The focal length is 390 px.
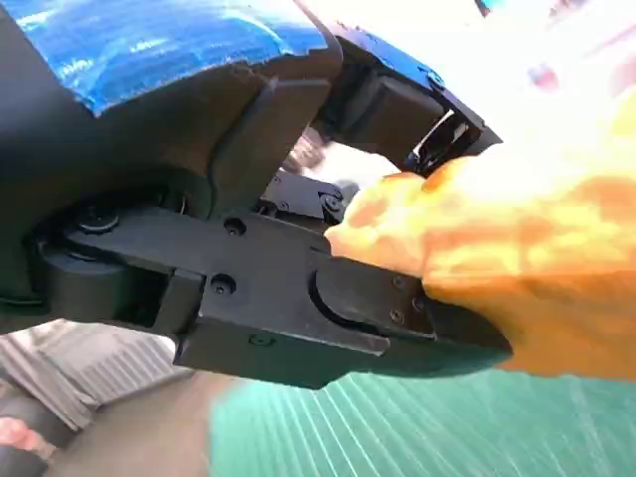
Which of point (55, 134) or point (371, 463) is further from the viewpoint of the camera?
point (371, 463)

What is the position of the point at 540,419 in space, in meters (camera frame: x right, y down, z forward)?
(0.106, 0.085, 0.183)

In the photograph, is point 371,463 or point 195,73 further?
point 371,463

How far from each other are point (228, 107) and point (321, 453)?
25.3 cm

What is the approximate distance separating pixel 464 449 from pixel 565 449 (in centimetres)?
4.6

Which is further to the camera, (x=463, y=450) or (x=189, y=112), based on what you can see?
(x=463, y=450)

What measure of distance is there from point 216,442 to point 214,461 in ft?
0.09

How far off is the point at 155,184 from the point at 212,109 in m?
0.02

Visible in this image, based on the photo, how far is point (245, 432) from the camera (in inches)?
13.28

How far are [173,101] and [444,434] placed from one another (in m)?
0.22

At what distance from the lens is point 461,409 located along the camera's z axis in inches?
8.55

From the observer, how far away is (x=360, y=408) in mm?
272

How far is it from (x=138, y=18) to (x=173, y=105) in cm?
1.3

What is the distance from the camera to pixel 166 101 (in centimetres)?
5.5

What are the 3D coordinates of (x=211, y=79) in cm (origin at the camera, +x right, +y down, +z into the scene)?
(-1.5, -2.4, 5.7)

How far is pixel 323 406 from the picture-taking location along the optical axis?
0.30 metres

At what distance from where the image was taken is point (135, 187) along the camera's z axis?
0.06m

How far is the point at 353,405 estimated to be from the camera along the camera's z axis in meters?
0.28

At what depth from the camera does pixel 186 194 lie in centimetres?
7.0

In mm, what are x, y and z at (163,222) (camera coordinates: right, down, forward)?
(-26, -3, 66)

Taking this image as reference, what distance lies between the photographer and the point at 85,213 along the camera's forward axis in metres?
0.06
